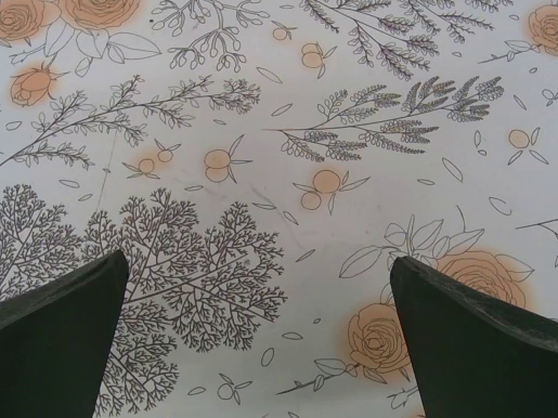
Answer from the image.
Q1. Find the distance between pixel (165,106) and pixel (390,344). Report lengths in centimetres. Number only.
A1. 13.8

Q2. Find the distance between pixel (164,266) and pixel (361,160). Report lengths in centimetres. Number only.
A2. 9.4

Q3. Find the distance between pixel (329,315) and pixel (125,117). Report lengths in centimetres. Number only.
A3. 12.2

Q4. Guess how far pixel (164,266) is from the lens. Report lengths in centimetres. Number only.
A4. 16.9

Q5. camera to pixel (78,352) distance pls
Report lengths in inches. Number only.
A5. 4.3

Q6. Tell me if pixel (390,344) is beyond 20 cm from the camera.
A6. no

